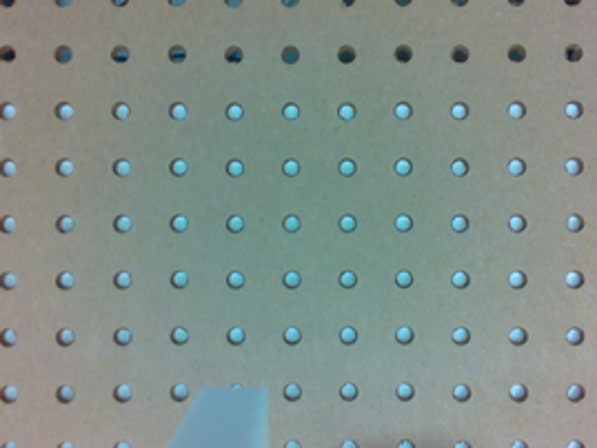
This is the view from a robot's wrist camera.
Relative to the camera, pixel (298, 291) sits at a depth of 30.2 centimeters.
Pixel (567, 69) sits 30.3 centimeters from the camera.
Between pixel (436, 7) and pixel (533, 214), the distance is 10.1 centimeters.
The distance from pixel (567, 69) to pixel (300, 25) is 11.9 centimeters.
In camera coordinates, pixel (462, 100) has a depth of 30.3 centimeters.
